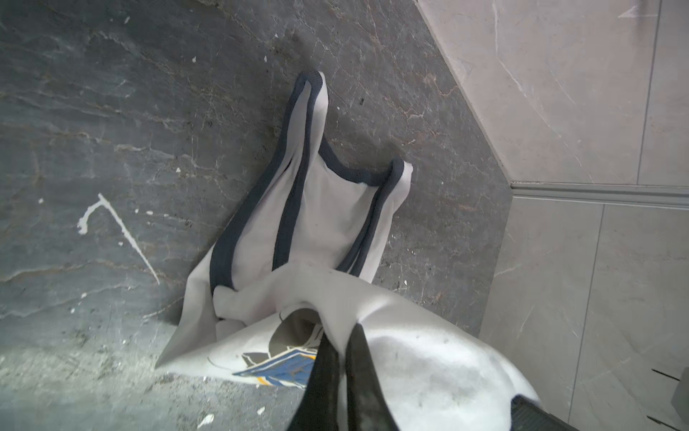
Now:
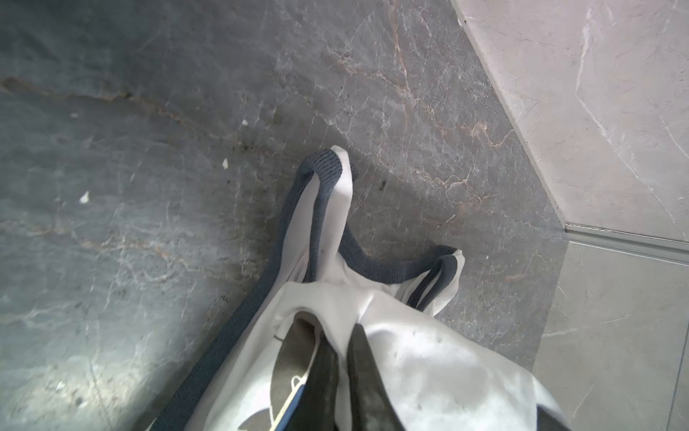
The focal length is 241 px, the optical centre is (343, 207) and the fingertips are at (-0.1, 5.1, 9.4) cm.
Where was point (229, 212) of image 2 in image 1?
[267, 91]
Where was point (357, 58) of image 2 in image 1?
[342, 9]
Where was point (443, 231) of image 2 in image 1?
[406, 149]
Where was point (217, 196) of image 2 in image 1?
[260, 78]
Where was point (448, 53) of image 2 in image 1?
[404, 17]
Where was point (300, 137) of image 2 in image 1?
[308, 53]
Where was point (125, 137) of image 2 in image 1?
[214, 29]
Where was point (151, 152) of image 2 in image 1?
[226, 41]
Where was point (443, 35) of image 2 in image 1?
[400, 4]
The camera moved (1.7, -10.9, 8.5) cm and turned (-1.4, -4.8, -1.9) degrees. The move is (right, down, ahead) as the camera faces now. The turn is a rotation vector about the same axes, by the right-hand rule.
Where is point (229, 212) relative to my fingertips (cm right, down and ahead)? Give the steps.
Same point in image 1: (267, 91)
Lens distortion: small, but non-square pixels can throw off triangulation
Depth by eye ≈ 13.7 cm
Right of the camera = (x - centre x) * depth / focal length = (229 - 343) * 13.7 / 241 = -6.5 cm
Down from the camera = (y - centre y) * depth / focal length = (212 - 207) * 13.7 / 241 = 0.3 cm
Offset = (right, down, depth) - fingertips = (-6.5, 0.3, 13.7) - (-0.1, 5.1, 9.4) = (-6.4, -4.8, 4.3) cm
Is that point where the fingertips would close? no
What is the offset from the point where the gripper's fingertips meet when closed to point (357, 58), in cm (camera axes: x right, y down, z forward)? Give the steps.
Same point in image 1: (342, 9)
Lens distortion: small, but non-square pixels can throw off triangulation
Depth by eye ≈ 17.3 cm
Right of the camera ≈ 1.0 cm
Down from the camera ≈ -10.0 cm
Offset = (right, down, depth) - fingertips = (1.0, -10.0, 17.3) - (-0.1, 5.1, 9.4) = (1.1, -15.1, 7.9) cm
Is that point where the fingertips would close? no
